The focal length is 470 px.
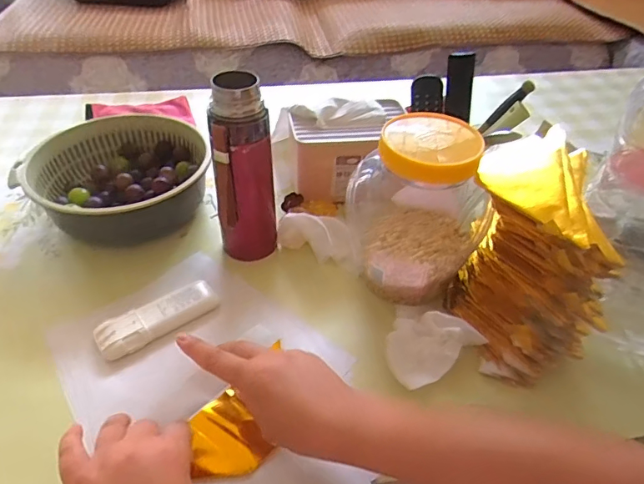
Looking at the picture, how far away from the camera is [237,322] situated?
516mm

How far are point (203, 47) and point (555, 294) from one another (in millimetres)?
1165

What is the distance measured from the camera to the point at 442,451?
35.5 cm

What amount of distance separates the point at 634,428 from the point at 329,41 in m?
1.244

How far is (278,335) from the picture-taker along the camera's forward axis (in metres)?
0.507

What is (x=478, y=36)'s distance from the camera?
55.58 inches

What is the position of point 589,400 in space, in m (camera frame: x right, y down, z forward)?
(0.262, 0.155, 0.464)

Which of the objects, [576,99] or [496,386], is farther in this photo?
[576,99]

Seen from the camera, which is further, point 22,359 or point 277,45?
point 277,45

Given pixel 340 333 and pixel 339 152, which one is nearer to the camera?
pixel 340 333

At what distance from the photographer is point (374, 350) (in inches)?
18.96

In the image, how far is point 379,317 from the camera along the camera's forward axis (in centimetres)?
51.3

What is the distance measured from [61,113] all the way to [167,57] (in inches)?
20.43

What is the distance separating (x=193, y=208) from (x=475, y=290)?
14.43 inches

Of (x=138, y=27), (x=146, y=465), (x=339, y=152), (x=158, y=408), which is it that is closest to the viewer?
(x=146, y=465)

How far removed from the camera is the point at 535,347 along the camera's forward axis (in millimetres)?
456

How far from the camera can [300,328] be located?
1.683ft

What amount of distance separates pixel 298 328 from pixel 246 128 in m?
0.217

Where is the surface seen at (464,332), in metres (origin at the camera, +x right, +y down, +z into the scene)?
(0.146, 0.093, 0.487)

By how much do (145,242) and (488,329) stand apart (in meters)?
0.429

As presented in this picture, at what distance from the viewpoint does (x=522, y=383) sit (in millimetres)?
461

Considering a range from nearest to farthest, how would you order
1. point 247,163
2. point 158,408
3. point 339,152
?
point 158,408 → point 247,163 → point 339,152

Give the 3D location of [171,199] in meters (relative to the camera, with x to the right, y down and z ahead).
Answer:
(-0.192, -0.054, 0.605)
